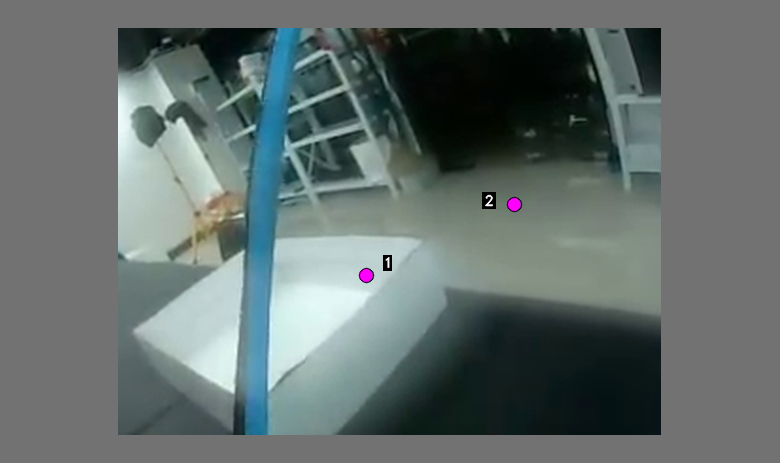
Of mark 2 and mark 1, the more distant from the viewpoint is mark 2.
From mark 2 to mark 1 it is 228 cm.
